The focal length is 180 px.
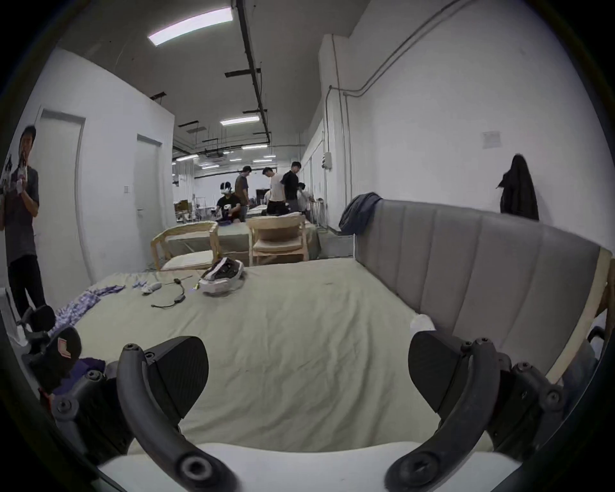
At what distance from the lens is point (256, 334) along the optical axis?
1.642 feet

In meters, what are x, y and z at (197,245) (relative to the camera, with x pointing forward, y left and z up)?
(1.942, 1.318, 0.019)

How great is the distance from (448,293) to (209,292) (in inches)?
36.11

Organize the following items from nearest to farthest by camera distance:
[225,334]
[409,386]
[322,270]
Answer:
1. [409,386]
2. [225,334]
3. [322,270]

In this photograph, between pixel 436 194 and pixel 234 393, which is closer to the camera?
pixel 234 393

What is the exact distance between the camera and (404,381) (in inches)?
11.84

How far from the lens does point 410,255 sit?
56.8 centimetres

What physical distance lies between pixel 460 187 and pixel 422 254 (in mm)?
1574

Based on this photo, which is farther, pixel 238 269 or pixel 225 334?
pixel 238 269

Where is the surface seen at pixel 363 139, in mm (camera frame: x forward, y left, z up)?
(3305, -1170, 2250)

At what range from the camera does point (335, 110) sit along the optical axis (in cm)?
312.1

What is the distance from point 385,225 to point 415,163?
196.3cm

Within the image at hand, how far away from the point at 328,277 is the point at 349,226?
0.278m

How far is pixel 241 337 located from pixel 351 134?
3.995 m

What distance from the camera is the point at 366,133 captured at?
10.228 ft

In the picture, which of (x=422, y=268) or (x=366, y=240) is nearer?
(x=422, y=268)

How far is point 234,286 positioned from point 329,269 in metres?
0.503

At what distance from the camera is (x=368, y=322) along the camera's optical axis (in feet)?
1.744

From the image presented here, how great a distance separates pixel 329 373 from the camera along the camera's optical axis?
360 mm

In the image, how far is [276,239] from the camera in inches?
70.60

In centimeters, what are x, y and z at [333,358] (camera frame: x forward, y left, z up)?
(40.6, -6.7, -28.3)

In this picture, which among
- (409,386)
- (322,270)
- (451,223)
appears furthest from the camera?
(322,270)

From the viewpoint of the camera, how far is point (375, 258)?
0.826 meters
